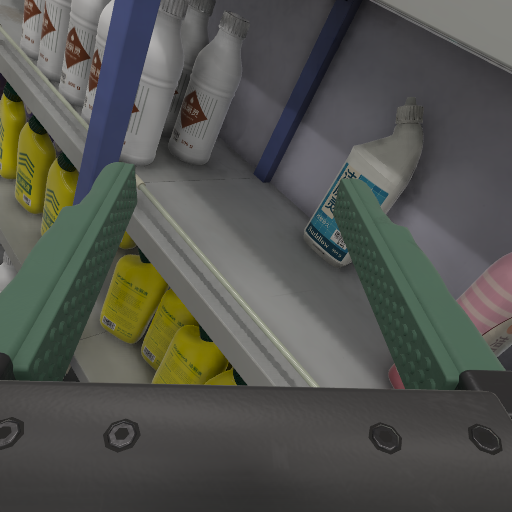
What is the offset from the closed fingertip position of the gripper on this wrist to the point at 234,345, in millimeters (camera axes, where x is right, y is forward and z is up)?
(-15, 262, -121)

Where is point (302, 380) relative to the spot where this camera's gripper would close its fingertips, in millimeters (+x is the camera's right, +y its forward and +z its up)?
(55, 254, -155)

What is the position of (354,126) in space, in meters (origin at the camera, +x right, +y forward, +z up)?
(0.155, 0.643, 0.204)

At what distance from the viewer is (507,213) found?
524 mm

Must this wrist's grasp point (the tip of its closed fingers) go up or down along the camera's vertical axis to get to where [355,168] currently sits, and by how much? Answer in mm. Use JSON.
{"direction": "up", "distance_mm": 95}

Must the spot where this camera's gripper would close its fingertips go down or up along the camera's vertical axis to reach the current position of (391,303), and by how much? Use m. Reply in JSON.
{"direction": "down", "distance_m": 0.040}

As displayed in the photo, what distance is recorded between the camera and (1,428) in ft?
0.18

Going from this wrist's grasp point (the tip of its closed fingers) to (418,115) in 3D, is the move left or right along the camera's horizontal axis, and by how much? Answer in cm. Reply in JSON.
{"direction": "right", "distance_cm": 21.2}

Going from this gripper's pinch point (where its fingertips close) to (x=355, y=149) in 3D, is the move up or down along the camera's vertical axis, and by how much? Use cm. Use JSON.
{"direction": "up", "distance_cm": 12.1}

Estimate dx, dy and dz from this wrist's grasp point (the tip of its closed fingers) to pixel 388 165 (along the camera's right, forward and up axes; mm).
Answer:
(182, 374, 93)

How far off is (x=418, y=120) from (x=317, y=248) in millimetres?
226

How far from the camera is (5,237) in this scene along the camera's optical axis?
85.5 centimetres

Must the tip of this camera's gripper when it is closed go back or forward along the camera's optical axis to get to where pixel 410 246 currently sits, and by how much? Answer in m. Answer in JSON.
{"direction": "back", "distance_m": 0.042}

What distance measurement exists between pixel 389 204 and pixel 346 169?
0.255ft

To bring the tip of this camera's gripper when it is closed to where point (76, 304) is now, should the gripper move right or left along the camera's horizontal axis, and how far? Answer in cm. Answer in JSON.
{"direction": "left", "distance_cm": 3.6}

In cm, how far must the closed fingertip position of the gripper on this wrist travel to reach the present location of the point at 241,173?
59.7

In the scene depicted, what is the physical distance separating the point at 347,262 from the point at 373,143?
0.580 ft

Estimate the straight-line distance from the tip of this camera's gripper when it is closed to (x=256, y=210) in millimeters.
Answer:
499

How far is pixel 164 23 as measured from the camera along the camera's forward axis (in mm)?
508

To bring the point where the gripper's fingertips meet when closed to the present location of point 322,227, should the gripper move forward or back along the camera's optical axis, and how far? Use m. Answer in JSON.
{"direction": "forward", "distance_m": 0.452}
